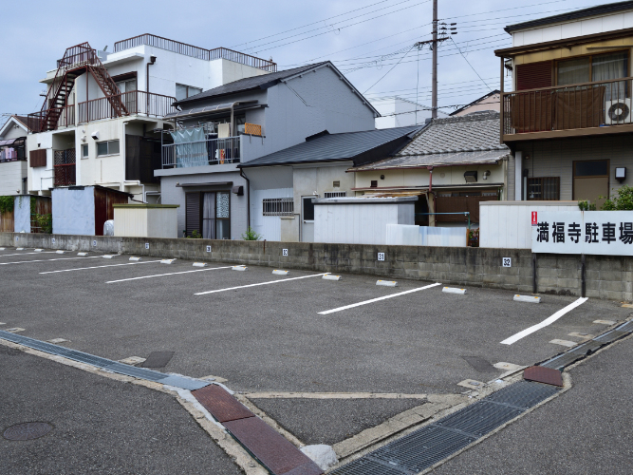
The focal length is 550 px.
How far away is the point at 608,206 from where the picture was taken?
1098 centimetres

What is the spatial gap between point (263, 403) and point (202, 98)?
68.5 ft

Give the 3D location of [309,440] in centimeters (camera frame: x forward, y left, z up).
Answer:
(409, 5, -151)

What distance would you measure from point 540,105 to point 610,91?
152 cm

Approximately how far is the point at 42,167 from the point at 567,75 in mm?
28109

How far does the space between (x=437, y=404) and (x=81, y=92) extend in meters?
30.2

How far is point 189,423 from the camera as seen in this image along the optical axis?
429 cm

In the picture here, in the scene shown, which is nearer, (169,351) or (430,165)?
(169,351)

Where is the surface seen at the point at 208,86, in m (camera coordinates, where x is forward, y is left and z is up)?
(30.53, 6.12, 8.49)

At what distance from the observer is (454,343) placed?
7100 millimetres

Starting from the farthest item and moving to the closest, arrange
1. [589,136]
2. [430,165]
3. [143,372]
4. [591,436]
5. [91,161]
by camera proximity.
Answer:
[91,161]
[430,165]
[589,136]
[143,372]
[591,436]

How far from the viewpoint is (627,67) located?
13.5 metres

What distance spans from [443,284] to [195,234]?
1249 cm

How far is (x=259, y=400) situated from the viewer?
488 centimetres

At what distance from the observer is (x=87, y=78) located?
28.7m

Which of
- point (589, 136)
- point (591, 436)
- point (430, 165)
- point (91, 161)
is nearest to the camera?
point (591, 436)

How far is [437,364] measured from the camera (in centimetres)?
615

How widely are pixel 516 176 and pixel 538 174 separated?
0.54 m

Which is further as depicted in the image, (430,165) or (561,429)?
(430,165)

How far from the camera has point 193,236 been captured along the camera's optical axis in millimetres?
22014

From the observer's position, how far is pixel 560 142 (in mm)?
14364

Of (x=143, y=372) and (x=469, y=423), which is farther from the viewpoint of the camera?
(x=143, y=372)

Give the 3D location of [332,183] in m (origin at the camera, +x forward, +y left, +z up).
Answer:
(18.69, -0.54, 1.83)
